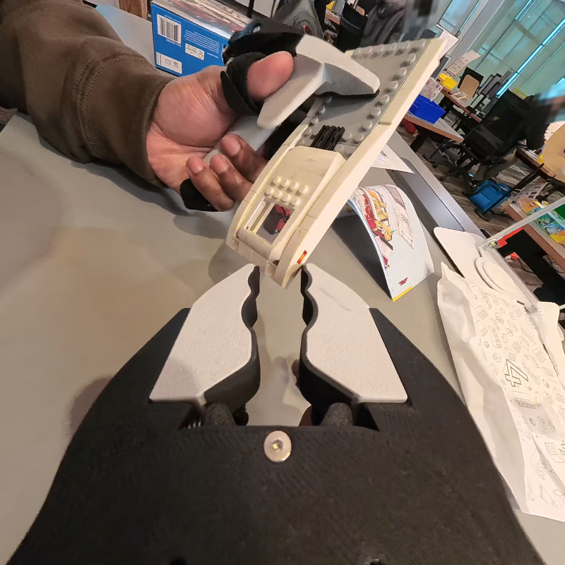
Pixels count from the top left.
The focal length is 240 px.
> How far is the curled colour-printed booklet seen at 394,232 from the surface at 168,186?
about 0.269 metres
> Depth difference? the curled colour-printed booklet seen at 394,232 vs. the desk seen at 76,275.
about 0.131 metres
> how far is it the surface at 459,336 to the desk seen at 76,275
about 0.365 metres
> Relative to the camera, is the surface at 459,336 farther off than the surface at 22,167?
yes
> The surface at 168,186 closer than the surface at 46,310?
no
